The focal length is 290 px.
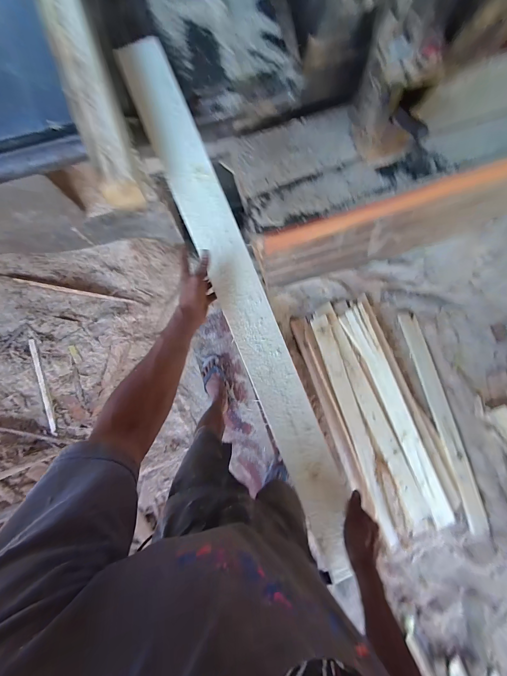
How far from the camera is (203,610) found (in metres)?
0.198

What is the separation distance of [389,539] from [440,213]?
1457mm

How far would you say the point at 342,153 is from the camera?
33.56 inches

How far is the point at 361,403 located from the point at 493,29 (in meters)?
1.331

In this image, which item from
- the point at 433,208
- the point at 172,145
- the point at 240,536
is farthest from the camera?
the point at 433,208

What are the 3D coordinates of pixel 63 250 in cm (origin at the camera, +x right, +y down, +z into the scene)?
(-73.6, -33.7, 111.4)

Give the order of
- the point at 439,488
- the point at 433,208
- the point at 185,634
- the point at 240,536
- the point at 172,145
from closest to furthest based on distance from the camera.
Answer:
the point at 185,634 → the point at 240,536 → the point at 172,145 → the point at 433,208 → the point at 439,488

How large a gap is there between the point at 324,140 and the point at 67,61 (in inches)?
25.24

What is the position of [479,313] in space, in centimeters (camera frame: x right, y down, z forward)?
(121.8, -13.3, 155.1)

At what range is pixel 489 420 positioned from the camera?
1427 mm

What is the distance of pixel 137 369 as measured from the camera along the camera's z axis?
420 millimetres

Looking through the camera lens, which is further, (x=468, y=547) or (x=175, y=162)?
(x=468, y=547)

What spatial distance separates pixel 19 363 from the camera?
3.685 ft

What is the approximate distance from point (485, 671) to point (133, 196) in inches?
94.12

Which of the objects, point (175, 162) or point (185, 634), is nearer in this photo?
point (185, 634)

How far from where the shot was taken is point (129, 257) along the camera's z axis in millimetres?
1195

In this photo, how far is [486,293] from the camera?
153.9 centimetres

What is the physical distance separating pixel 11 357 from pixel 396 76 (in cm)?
148.2

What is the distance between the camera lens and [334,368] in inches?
56.56

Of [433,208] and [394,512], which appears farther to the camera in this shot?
[394,512]

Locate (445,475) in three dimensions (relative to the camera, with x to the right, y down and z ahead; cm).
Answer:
(94.5, 67.7, 142.0)

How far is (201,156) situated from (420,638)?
2.102 metres

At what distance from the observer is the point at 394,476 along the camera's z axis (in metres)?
1.393
